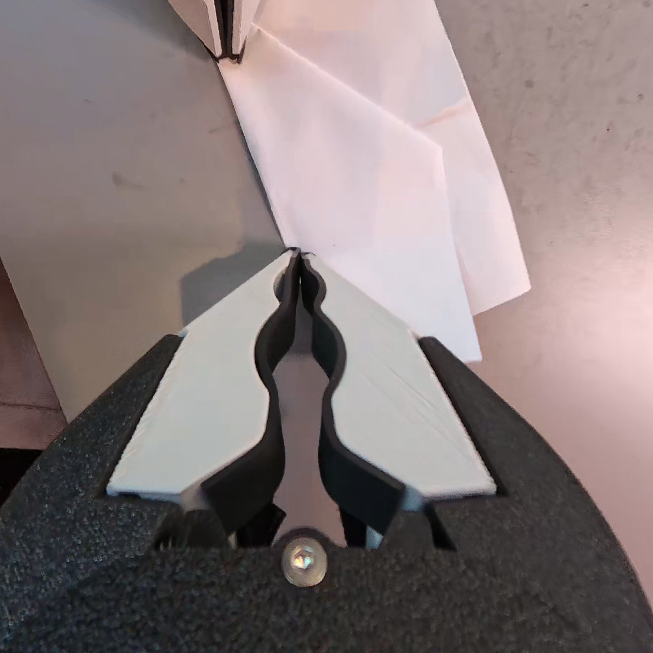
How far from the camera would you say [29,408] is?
0.18 m

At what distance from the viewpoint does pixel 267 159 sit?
0.463 ft

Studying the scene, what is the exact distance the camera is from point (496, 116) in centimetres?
15.0

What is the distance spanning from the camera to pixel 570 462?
0.19 metres

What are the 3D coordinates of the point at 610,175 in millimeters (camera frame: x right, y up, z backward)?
(110, 60, -161)

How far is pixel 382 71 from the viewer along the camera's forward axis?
0.14 m

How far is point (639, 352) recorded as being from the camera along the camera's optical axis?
0.598 feet

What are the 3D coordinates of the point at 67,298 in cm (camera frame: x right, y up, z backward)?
(-9.6, 1.1, -14.2)

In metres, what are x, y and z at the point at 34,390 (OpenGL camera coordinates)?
(-0.137, -0.029, -0.181)

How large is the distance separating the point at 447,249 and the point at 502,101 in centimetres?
5.7

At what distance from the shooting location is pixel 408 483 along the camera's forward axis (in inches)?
2.67

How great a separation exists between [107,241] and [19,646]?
125mm

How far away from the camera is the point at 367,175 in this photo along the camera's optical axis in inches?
5.82

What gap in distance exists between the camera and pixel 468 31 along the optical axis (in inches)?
5.55

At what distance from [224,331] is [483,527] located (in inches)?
2.61

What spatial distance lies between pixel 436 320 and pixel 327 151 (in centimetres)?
7.9
